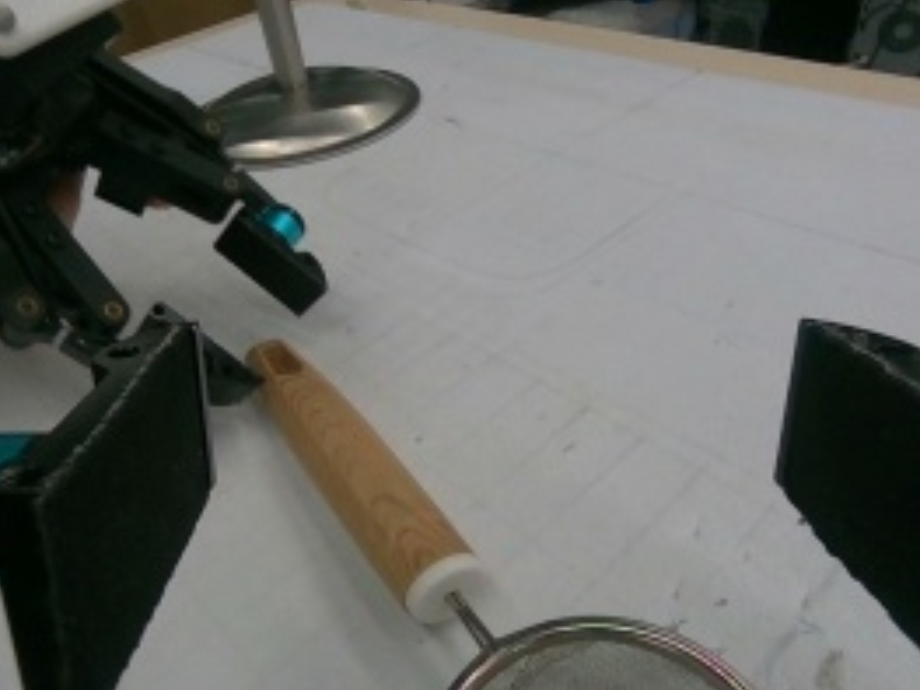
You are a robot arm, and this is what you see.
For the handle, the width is twenty millimetres.
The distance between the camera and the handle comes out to one hundred seventy-four millimetres.
